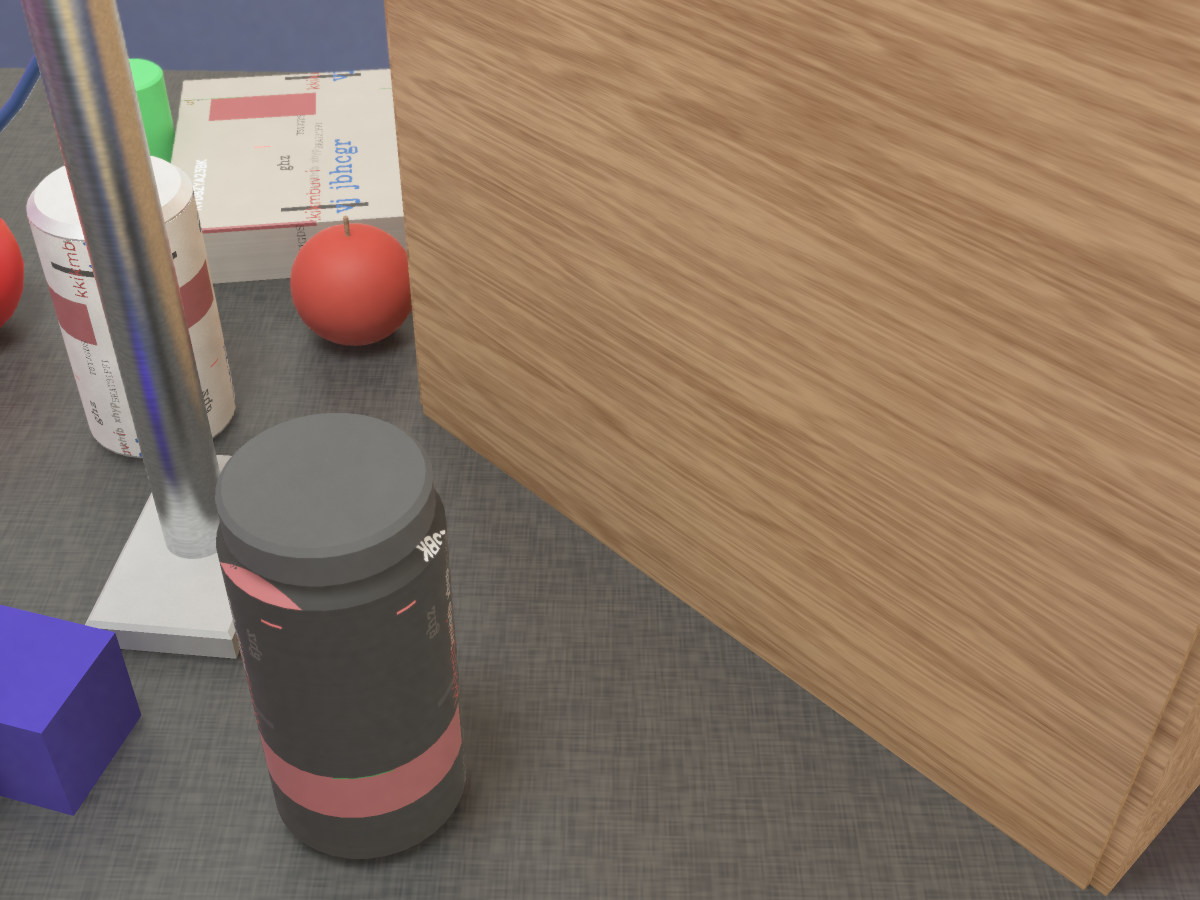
How far from the spot at x=650, y=269 is the block located at x=59, y=708, in centimetres? Roughly is fine. Leave out the unit.
25
Quick check: how far is the spot at x=530, y=427 from the spot at x=866, y=622, in centimetres? Roughly is fine. Leave out the unit.
18
hey which is further back, the block located at x=59, y=708 or the jar located at x=346, y=629
block
Which is nearest the camera out of the spot at x=1065, y=793 and the spot at x=530, y=427?
spot at x=1065, y=793
What's farther from the viewpoint: the spot at x=866, y=622 or the spot at x=346, y=662?
spot at x=866, y=622
